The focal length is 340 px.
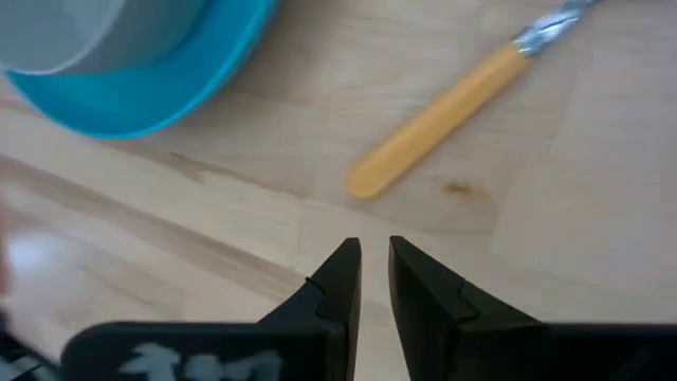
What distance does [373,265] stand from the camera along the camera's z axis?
0.181 metres

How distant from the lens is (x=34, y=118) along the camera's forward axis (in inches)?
10.57

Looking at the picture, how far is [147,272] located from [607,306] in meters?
0.278

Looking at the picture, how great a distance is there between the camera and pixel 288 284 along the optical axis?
7.96 inches

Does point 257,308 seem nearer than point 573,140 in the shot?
No

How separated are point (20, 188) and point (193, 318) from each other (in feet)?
0.664

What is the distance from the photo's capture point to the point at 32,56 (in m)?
0.177

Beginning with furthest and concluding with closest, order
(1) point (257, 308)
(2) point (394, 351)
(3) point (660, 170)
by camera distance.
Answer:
(1) point (257, 308) > (2) point (394, 351) > (3) point (660, 170)

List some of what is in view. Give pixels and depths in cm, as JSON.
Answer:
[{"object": "orange-handled spoon", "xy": [439, 111], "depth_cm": 15.2}]

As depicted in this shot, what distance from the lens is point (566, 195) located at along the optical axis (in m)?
0.147

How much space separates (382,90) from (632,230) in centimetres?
12.3

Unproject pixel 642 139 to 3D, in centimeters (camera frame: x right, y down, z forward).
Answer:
(12.0, -2.1, 13.4)

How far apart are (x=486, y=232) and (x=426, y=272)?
97 millimetres

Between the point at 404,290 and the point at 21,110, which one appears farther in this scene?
the point at 21,110

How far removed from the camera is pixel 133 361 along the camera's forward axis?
36mm

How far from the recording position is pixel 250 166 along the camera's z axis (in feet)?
0.654

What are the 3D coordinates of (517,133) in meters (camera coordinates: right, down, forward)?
(0.078, -0.026, 0.150)

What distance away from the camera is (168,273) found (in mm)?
240
